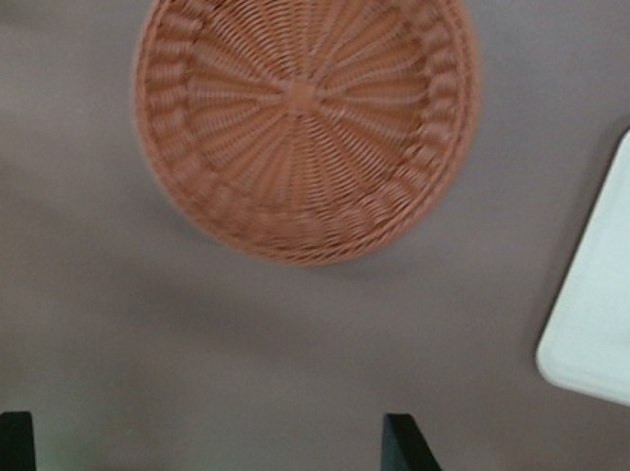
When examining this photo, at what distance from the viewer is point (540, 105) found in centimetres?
54.2

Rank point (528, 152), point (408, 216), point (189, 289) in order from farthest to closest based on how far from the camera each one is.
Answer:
point (189, 289), point (528, 152), point (408, 216)

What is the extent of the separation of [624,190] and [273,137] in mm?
320

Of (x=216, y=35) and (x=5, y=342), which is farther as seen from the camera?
(x=5, y=342)

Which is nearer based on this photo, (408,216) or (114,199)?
(408,216)

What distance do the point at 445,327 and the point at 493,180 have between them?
15.1 cm

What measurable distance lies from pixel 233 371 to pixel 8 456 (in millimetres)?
505

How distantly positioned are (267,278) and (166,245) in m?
0.11

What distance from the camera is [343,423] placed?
62.9 cm

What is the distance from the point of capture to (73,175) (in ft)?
1.90

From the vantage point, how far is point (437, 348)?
0.60 meters

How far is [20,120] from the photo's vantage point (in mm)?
569

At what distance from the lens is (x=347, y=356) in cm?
61.0

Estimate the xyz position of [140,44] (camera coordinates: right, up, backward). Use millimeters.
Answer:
(-149, 164, -492)

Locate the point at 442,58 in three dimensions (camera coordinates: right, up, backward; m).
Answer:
(0.105, 0.148, -0.503)

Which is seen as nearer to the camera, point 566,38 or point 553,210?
point 566,38

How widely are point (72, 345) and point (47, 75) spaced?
0.29 m

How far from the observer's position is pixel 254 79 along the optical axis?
53.5 centimetres

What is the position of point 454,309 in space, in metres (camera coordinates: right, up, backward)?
(0.135, -0.072, -0.592)

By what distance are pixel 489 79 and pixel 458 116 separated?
0.07 metres

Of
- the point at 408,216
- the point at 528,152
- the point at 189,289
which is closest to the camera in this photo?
the point at 408,216

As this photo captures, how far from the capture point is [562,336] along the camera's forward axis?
0.59 metres

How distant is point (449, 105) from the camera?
1.665 feet
